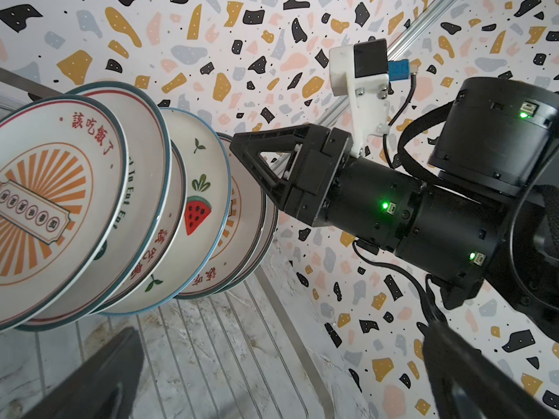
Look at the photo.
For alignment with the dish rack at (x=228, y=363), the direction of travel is left.
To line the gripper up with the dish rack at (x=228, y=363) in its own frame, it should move 70 mm left and 299 mm down.
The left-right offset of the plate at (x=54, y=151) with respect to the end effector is 196 mm left.
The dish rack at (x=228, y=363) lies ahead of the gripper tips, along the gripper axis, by 188 mm.
